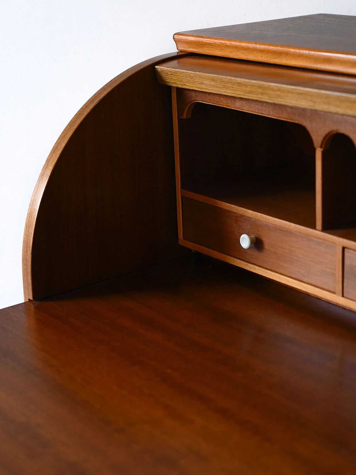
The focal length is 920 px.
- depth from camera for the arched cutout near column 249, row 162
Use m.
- 1.328m
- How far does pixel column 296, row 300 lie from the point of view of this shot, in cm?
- 117.9cm
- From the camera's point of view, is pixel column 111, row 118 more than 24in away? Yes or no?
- yes
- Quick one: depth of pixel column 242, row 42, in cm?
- 119.4cm
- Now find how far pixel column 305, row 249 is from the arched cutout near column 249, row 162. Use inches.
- 9.8in
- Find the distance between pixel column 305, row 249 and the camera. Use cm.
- 111.8cm
